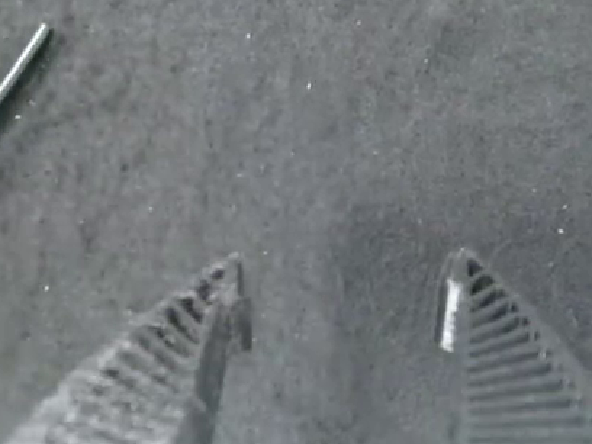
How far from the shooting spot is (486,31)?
0.149m

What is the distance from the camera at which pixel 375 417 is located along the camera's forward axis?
15.1 cm

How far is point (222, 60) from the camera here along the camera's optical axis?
15.5cm

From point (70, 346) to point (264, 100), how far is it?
0.242 ft

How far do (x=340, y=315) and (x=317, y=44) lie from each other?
0.208 ft

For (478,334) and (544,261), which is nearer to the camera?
(478,334)

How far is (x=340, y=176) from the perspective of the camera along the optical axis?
15.2cm

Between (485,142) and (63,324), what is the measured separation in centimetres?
10.7

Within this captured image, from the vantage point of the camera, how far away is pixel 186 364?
0.096 metres

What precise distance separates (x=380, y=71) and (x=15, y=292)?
0.101 metres

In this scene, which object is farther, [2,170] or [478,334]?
[2,170]

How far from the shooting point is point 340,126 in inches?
5.99

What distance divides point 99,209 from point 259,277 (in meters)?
0.041

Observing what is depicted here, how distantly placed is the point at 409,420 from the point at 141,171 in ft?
0.276

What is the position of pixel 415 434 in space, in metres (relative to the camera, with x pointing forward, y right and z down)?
(0.150, 0.027, 0.048)

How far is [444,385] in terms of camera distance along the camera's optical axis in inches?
5.87

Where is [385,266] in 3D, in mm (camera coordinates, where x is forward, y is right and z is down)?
(151, 20, 10)

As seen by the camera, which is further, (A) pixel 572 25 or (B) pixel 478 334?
(A) pixel 572 25

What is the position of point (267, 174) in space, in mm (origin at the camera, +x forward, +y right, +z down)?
(154, -7, -11)

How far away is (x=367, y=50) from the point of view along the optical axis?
0.498ft

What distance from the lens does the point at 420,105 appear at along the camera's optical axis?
0.151 m
